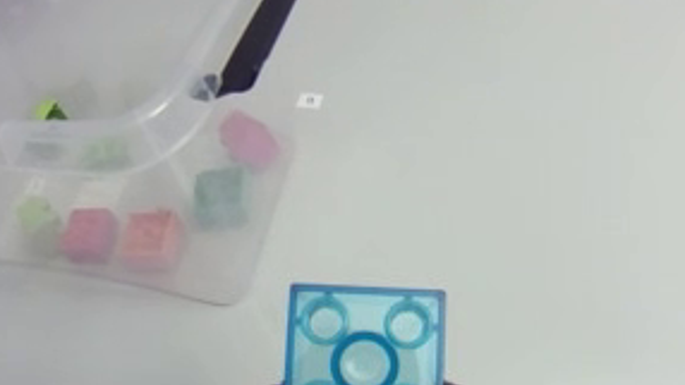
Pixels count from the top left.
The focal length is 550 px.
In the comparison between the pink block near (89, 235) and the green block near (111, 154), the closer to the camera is the green block.
